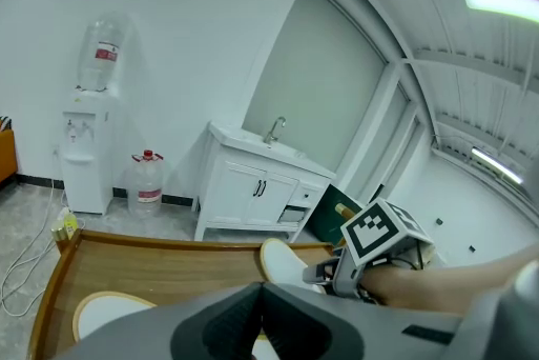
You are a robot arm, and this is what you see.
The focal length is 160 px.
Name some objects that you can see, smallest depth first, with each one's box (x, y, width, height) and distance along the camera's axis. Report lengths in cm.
- white round plate: [261, 238, 63, 55]; 32.9 cm
- large plastic water bottle: [127, 149, 37, 69]; 97.5 cm
- white sink cabinet: [194, 123, 140, 119]; 101.0 cm

